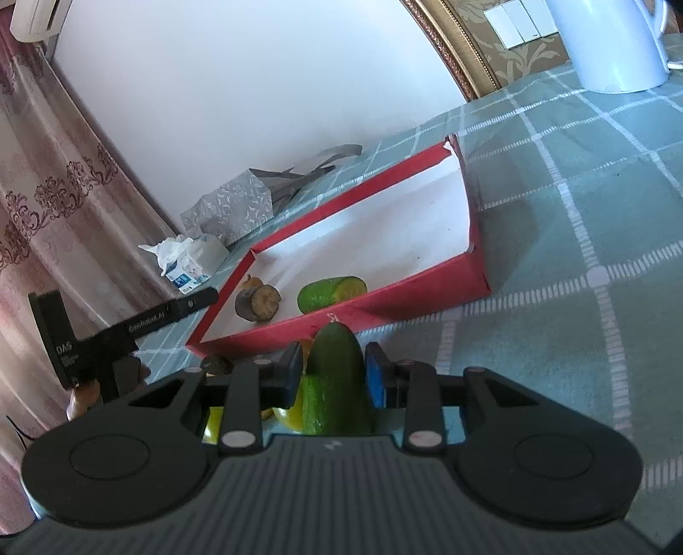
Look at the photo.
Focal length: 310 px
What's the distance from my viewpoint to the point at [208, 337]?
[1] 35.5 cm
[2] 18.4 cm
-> 1
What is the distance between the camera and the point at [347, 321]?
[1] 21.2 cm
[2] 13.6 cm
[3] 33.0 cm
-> 1
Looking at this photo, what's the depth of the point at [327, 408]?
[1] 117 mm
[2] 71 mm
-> 1
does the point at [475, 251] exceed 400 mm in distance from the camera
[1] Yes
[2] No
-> 2
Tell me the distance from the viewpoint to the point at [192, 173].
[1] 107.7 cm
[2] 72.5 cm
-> 1
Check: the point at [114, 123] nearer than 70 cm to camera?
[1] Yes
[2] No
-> 2
